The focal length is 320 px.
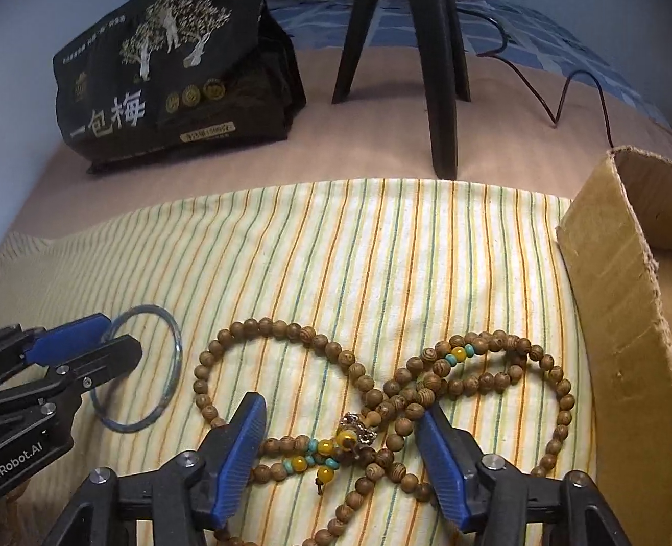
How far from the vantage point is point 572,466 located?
0.081 metres

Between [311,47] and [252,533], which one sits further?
[311,47]

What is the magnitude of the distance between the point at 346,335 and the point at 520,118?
23.3cm

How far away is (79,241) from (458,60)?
33.3 cm

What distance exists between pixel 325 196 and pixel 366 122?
0.090m

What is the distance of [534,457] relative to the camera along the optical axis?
8.8cm

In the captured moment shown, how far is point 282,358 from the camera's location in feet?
0.411

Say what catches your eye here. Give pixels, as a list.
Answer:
- long wooden bead necklace (333, 350)
- open cardboard box (614, 319)

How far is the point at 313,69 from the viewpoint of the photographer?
289 millimetres

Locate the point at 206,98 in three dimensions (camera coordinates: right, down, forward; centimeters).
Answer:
(-8.8, -12.4, 18.2)

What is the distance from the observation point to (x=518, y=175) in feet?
0.562

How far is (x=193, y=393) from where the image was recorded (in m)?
0.122

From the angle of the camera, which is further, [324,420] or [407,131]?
[407,131]

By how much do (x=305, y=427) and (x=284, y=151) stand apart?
175 mm

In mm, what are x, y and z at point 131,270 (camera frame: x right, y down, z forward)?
(-127, -5, 167)

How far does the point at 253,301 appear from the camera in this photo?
141 mm

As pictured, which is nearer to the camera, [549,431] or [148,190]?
[549,431]

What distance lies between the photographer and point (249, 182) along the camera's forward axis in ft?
0.635
